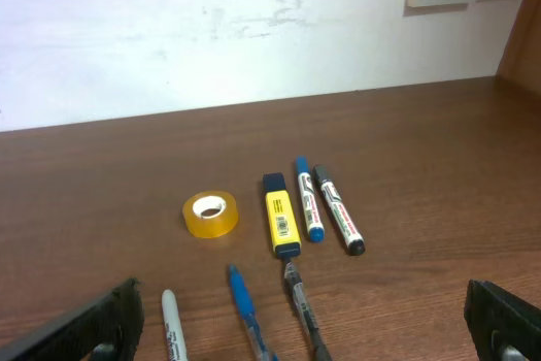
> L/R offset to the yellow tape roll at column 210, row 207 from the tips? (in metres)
0.103 left
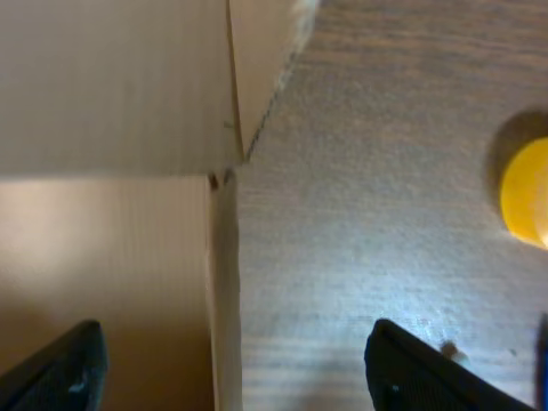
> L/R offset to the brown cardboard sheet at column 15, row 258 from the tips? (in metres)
0.102 left
